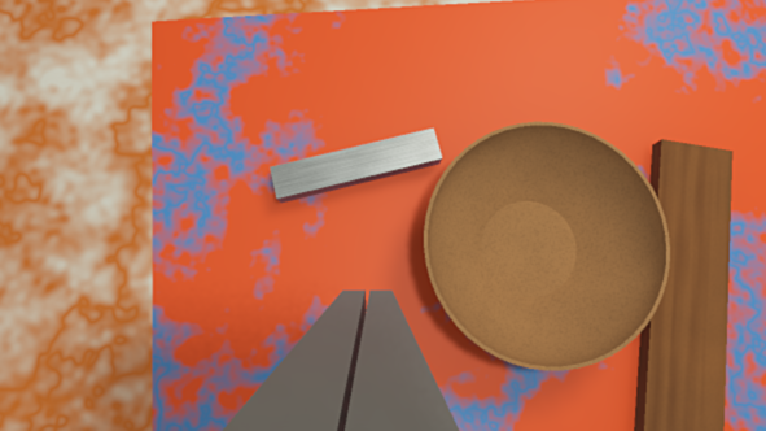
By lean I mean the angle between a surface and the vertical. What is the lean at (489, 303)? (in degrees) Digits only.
53
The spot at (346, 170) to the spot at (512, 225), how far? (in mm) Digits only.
81
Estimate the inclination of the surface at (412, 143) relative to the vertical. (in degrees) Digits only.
90
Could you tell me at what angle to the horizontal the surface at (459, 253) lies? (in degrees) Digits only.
38
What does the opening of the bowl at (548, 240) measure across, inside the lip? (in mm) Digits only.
99
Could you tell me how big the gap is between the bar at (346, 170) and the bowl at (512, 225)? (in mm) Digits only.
16
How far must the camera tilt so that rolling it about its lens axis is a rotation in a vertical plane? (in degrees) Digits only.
80
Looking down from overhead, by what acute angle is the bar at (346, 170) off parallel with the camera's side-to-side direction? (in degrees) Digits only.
14
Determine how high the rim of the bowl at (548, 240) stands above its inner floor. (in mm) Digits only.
30
